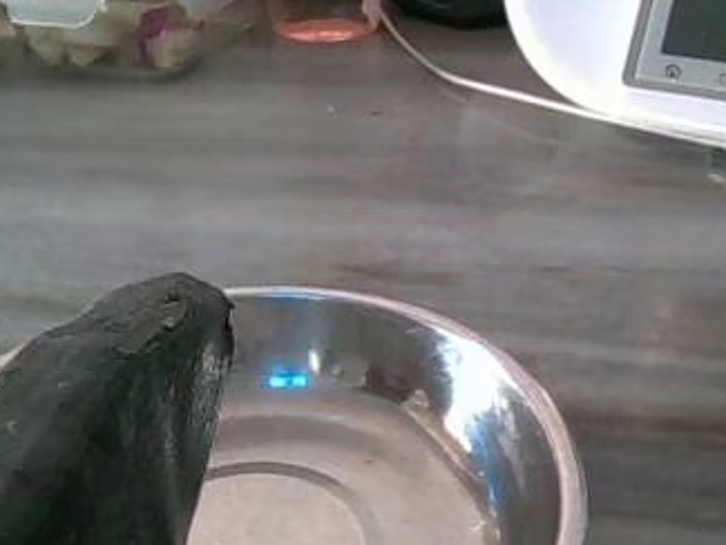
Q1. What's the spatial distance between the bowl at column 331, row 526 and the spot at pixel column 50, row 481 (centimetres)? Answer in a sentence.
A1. The distance from the bowl at column 331, row 526 to the spot at pixel column 50, row 481 is 15.9 cm.

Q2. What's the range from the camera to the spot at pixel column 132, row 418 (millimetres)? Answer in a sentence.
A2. The spot at pixel column 132, row 418 sits 76 mm from the camera.

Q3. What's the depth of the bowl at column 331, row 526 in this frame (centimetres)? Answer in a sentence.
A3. The bowl at column 331, row 526 sits 21.7 cm from the camera.

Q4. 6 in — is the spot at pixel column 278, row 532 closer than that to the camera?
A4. no

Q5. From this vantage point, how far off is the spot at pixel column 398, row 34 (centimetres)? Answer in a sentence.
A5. The distance from the camera to the spot at pixel column 398, row 34 is 58.6 cm.

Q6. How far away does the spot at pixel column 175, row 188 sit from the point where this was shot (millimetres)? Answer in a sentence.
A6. The spot at pixel column 175, row 188 is at a depth of 412 mm.

